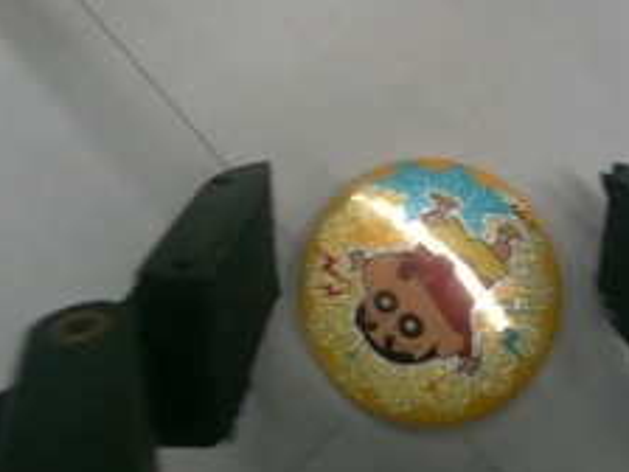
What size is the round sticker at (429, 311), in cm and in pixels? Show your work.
Real span ≈ 4.2 cm
Endpoints: (429, 161), (429, 422)
Span in the image = 422 − 161 = 261 px
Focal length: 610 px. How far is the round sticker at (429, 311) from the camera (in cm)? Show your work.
Depth = focal length × real span ÷ span in the image = 610 × 4.2 ÷ 261 = 9.8 cm
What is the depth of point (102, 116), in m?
0.113
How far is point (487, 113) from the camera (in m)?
0.113
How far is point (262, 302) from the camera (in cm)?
8.8
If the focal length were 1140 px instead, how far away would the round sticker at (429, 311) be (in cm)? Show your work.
Depth = focal length × real span ÷ span in the image = 1140 × 4.2 ÷ 261 = 18.3 cm
